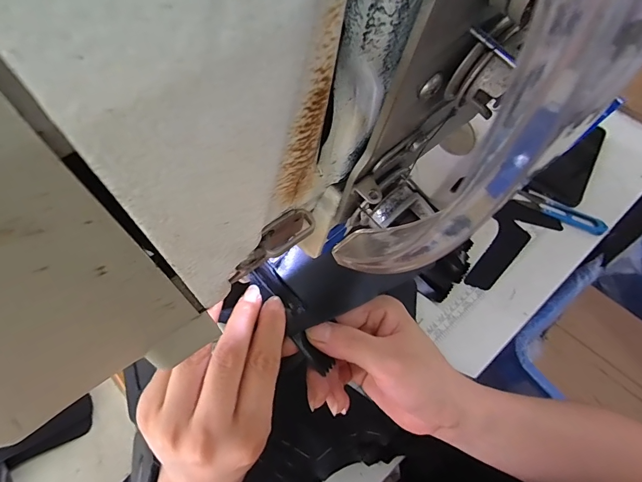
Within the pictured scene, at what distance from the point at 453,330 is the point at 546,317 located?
28.7 centimetres

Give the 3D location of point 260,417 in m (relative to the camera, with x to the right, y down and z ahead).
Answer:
(-0.032, 0.096, 0.205)

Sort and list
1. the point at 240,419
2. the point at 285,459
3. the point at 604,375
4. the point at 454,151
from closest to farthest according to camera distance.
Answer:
1. the point at 240,419
2. the point at 285,459
3. the point at 454,151
4. the point at 604,375

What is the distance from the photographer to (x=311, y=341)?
23.9 centimetres

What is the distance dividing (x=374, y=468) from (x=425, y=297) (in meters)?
0.19

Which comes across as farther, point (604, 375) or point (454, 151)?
point (604, 375)

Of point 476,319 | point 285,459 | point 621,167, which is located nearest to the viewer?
point 285,459

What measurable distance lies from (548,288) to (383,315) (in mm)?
310

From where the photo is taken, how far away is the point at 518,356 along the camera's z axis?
58.8cm

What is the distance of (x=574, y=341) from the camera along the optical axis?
765 millimetres

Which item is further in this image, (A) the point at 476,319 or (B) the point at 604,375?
(B) the point at 604,375

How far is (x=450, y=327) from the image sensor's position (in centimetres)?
43.3

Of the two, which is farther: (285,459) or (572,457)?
(285,459)

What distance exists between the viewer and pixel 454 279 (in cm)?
44.4

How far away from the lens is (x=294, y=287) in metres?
0.25

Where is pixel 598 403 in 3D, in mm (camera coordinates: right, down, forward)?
(529, 310, 721)

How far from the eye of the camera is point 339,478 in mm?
359

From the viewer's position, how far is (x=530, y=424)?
0.904 feet

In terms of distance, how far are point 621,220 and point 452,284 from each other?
24.5cm

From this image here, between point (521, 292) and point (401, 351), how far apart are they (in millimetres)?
286

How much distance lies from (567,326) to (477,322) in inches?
18.73

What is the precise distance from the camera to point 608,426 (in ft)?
1.02

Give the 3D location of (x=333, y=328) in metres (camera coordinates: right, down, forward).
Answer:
(0.008, 0.056, 0.241)
